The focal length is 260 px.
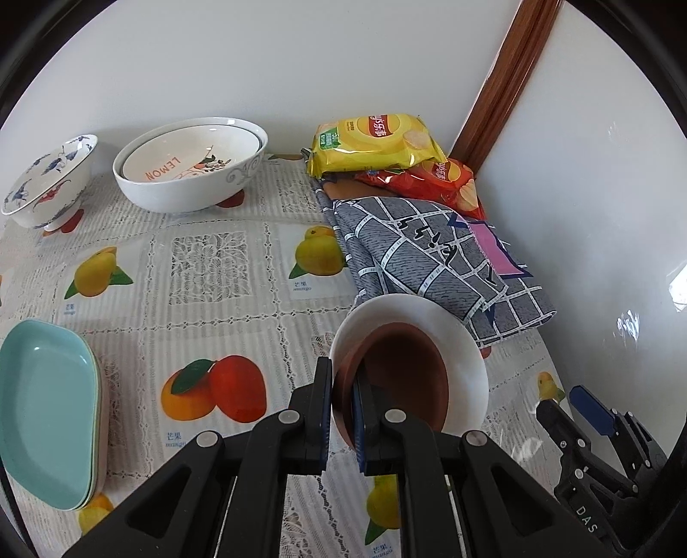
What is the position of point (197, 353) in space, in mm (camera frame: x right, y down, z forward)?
(-112, 42, 183)

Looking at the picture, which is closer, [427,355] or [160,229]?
[427,355]

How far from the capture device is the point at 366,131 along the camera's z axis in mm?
310

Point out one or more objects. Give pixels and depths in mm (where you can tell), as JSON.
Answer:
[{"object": "plates", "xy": [47, 416]}, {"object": "tablecloth", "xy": [215, 266], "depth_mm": 232}, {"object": "blue-flowered bowl", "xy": [47, 180]}]

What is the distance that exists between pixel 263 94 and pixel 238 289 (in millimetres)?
316

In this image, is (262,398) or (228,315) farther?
(228,315)

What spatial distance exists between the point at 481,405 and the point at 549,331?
386 millimetres

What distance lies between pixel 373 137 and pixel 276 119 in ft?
0.56

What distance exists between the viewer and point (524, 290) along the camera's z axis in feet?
0.93

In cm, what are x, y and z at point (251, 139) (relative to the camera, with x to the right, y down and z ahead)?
(-11.4, -20.7, 28.5)

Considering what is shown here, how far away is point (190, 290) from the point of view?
0.21 metres

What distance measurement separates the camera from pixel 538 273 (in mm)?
406

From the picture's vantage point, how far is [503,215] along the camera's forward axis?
458 mm

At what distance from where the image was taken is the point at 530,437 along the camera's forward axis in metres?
0.21

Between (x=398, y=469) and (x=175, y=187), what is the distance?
263mm

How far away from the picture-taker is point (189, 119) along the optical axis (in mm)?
271

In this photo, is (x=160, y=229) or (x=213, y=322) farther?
(x=160, y=229)

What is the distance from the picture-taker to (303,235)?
0.28m
